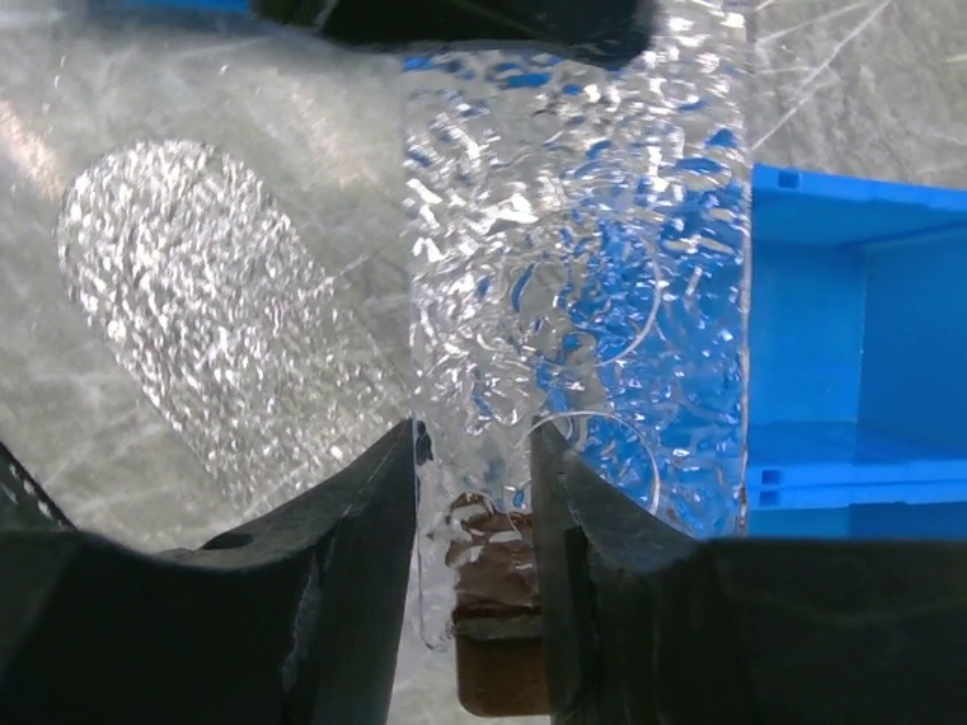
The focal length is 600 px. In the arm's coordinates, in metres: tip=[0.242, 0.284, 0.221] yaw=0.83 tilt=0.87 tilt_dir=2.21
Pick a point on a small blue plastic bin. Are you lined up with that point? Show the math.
Small blue plastic bin: pixel (857, 325)
Where the gripper would land if lowered straight down: (472, 432)
Gap right in the image ≈ 0.317 m
Gap up in the image ≈ 0.034 m
Image right, in the arm's axes = (cos(yaw), sin(yaw)) = (cos(0.83), sin(0.83)) = (0.675, 0.738)
Image up, in the arm's axes = (-sin(yaw), cos(yaw)) = (-0.738, 0.675)
Move = gap right · image right + gap up · image up = 0.317 · (0.675, 0.738) + 0.034 · (-0.738, 0.675) = (0.189, 0.257) m
Target = tip + move = (0.242, 0.284) + (0.189, 0.257) = (0.431, 0.541) m
Distance to move = √(0.189² + 0.257²) = 0.319 m
Lined up (within 0.02 m)? 0.319 ≥ 0.02, so no
